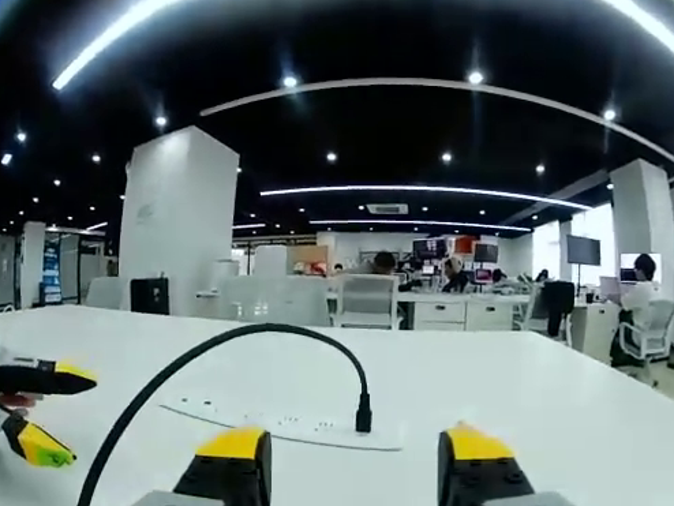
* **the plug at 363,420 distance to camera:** 250 millimetres
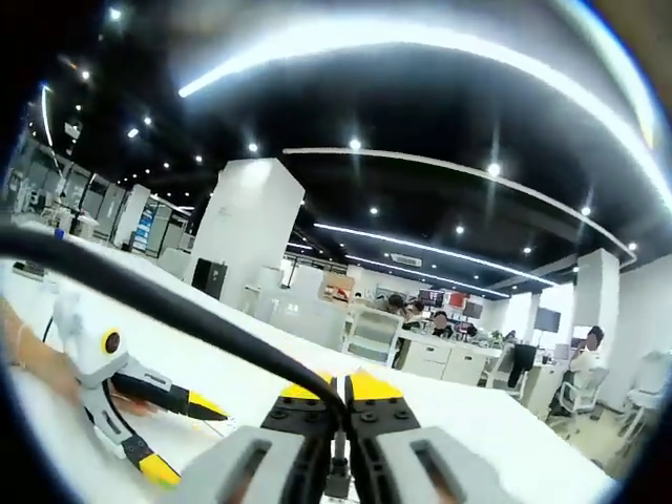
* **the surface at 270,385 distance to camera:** 365 millimetres
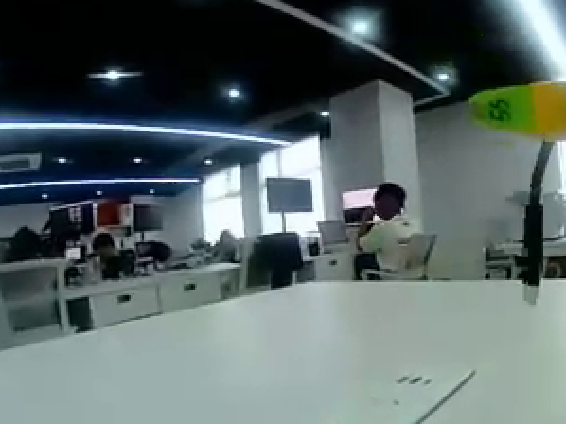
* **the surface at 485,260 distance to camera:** 4398 millimetres
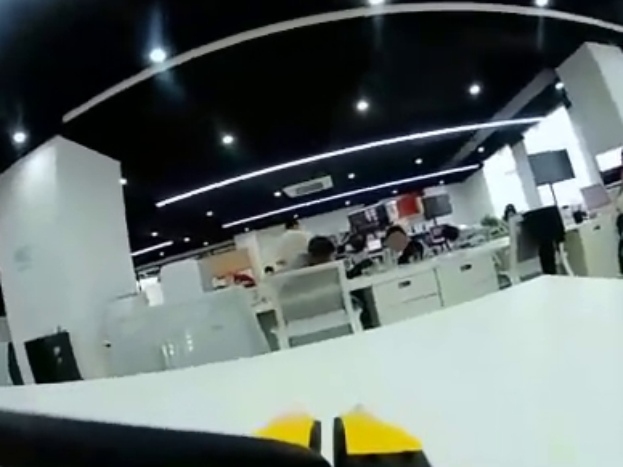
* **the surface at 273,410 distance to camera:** 368 millimetres
